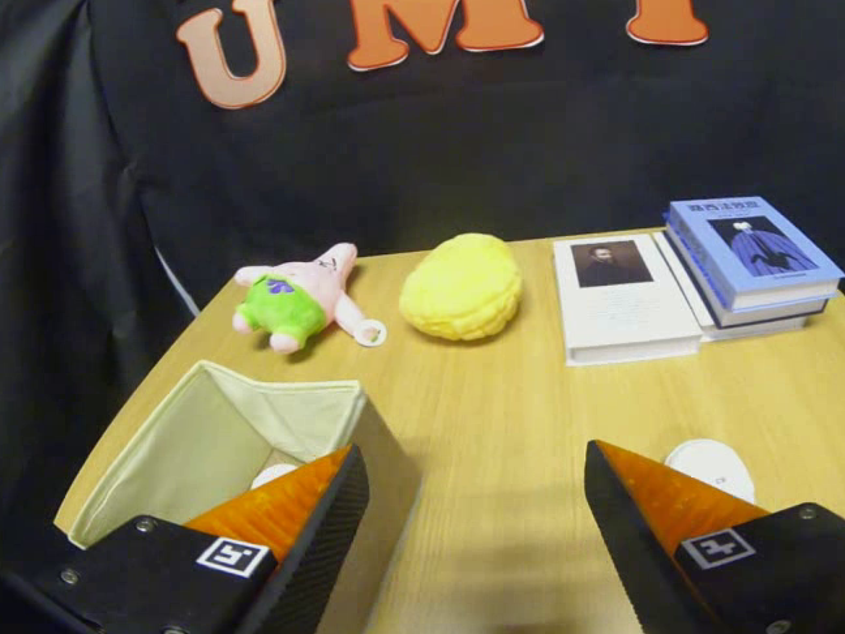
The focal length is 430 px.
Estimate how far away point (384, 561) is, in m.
0.275
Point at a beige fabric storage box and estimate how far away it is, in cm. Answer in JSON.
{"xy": [240, 428], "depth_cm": 36.7}
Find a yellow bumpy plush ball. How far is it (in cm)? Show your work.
Position in the image: (462, 286)
Edges: (403, 319), (517, 266)
Size in pixels = √((517 − 403)² + (319 − 266)²) = 126 px
Real size ≈ 16.2 cm
Depth = focal length × real size / size in pixels = 430 × 16.2 / 126 = 55.3 cm
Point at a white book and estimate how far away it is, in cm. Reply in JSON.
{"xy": [621, 300], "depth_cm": 51.5}
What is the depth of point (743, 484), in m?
0.259
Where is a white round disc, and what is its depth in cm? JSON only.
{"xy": [711, 465], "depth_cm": 28.5}
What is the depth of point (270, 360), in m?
0.571
